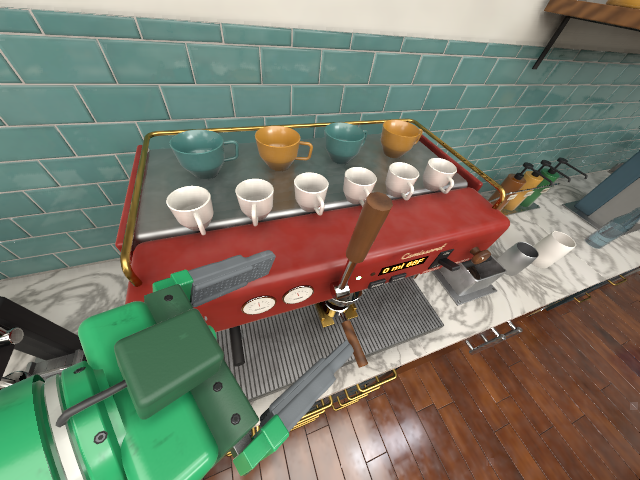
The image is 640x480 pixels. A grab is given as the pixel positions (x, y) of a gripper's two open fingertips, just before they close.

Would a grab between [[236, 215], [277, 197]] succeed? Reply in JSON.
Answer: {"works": true}

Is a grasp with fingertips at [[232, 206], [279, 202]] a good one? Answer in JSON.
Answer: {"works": true}

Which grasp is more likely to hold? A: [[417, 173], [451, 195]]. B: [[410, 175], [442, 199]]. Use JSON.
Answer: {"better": "A", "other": "misses"}

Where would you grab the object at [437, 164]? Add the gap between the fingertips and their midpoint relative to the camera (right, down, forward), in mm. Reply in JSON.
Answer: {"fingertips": [[419, 180], [456, 184]], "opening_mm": 83, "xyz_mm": [260, -126, 524]}

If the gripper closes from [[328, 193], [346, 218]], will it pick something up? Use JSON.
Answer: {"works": false, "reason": "finger_hits_object"}

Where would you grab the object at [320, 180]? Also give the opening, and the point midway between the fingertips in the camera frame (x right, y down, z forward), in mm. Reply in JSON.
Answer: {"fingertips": [[287, 195], [332, 200]], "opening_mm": 82, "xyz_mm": [-18, -78, 444]}

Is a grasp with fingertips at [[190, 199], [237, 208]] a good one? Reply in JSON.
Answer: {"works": false, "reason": "blocked"}

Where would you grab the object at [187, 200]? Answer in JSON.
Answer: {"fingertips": [[167, 212], [219, 217]]}

